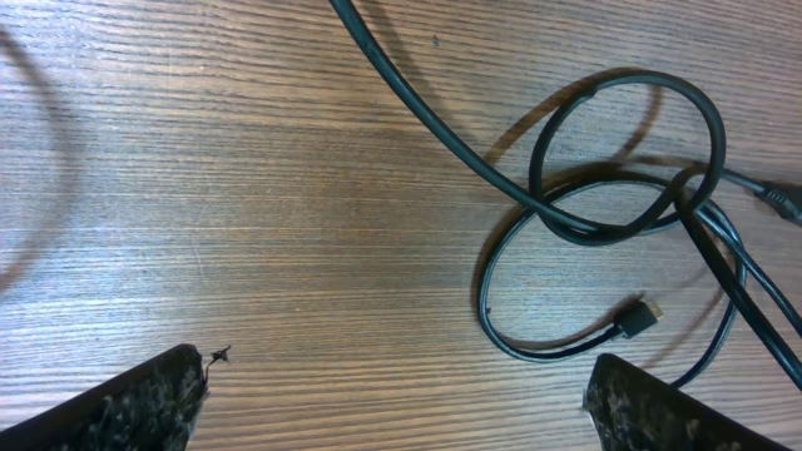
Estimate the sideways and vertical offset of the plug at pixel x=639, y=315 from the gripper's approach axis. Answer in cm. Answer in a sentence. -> Go 14 centimeters to the right and 8 centimeters down.
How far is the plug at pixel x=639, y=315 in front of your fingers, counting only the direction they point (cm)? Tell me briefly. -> 13 centimeters more.
